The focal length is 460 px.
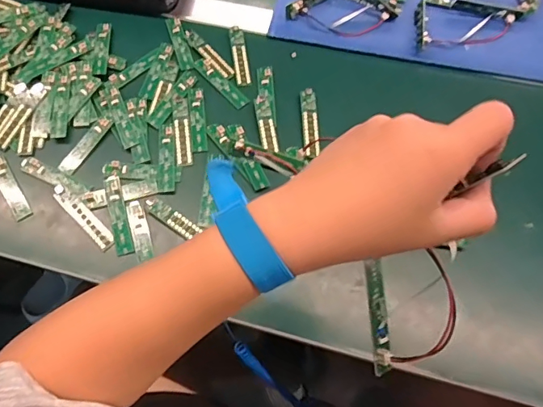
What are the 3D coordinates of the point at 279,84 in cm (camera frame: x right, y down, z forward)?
(0.8, -13.9, 53.6)

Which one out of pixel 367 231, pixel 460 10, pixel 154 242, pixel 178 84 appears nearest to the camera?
pixel 367 231

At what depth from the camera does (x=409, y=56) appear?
56.6 cm

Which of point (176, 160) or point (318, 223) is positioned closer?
point (318, 223)

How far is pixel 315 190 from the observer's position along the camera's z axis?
9.35 inches

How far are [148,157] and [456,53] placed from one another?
383mm

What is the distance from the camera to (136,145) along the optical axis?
0.489 meters

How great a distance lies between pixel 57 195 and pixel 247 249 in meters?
0.309

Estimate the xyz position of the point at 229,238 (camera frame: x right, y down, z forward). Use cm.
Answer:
(-2.2, 1.8, 24.1)

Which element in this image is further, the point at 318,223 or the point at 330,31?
the point at 330,31

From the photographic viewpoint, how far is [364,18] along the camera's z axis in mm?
581

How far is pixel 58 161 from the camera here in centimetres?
47.3

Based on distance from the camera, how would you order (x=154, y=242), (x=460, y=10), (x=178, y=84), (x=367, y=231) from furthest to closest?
(x=460, y=10), (x=178, y=84), (x=154, y=242), (x=367, y=231)

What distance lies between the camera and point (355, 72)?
57.9 cm

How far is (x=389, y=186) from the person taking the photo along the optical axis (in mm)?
224

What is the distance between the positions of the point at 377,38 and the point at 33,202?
447mm

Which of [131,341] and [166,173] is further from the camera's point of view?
[166,173]

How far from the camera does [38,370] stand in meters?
0.241

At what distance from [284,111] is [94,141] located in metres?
0.216

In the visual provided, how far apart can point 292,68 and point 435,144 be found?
0.369 meters

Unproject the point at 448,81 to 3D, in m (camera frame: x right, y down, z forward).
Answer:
(0.206, -0.146, 0.574)

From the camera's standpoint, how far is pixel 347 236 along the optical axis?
23.1 centimetres

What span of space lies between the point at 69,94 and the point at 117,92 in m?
0.055
